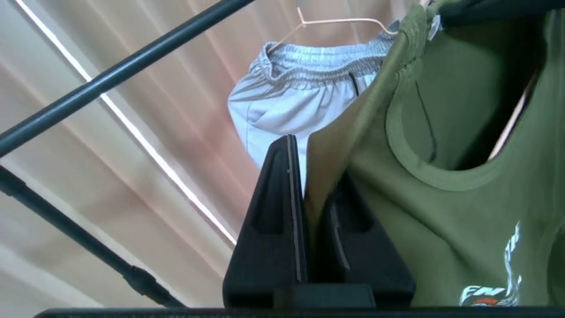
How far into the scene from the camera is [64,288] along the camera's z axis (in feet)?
2.486

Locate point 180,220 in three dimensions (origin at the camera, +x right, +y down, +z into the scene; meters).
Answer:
(-0.282, 0.178, 0.819)

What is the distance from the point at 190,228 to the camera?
84.1cm

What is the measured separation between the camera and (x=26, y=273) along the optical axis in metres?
0.702

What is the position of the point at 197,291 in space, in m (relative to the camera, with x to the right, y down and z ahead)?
(-0.271, 0.443, 0.946)

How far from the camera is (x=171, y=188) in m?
0.760

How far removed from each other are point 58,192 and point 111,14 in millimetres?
410

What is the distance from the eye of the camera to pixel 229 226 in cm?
87.4

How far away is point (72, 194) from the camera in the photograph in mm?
664

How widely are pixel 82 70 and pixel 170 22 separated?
0.672 ft

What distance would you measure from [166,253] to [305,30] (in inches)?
29.35

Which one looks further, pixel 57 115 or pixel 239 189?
pixel 239 189

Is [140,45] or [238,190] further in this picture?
[238,190]

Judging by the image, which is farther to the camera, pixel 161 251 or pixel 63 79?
pixel 161 251

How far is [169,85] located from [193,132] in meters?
0.132

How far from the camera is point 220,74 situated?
704 millimetres

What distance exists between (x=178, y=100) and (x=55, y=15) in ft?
0.880

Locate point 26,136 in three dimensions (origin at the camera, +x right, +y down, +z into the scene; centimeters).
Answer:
(-41.3, -3.5, 46.5)

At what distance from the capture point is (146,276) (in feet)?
1.608

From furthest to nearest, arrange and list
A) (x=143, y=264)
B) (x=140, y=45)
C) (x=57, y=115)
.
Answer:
(x=143, y=264)
(x=140, y=45)
(x=57, y=115)

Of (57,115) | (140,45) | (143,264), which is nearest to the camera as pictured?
(57,115)

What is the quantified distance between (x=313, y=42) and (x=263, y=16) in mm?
159

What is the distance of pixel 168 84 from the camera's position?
662mm
